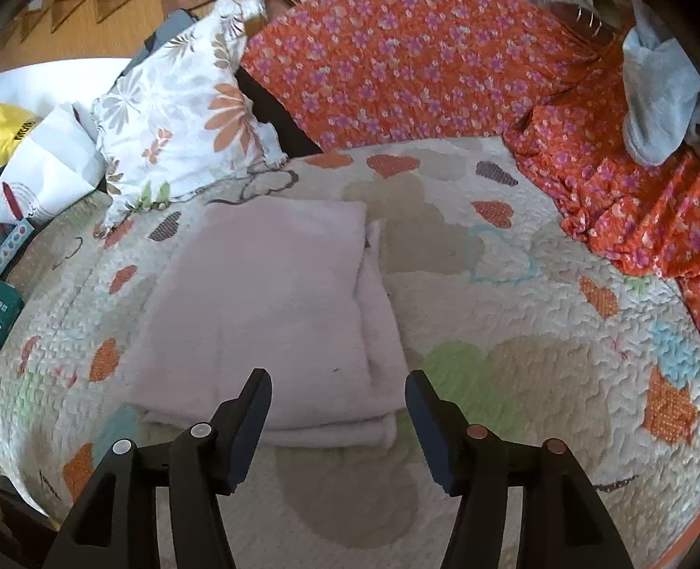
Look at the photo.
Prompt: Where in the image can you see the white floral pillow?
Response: column 189, row 115

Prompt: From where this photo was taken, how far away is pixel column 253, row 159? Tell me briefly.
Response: 47 centimetres, roughly.

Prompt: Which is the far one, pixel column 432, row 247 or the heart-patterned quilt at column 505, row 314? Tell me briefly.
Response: Pixel column 432, row 247, I'd say.

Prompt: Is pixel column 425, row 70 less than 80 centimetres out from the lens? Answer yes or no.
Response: yes

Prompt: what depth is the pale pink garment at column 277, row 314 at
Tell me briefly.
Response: The pale pink garment at column 277, row 314 sits about 20 centimetres away.

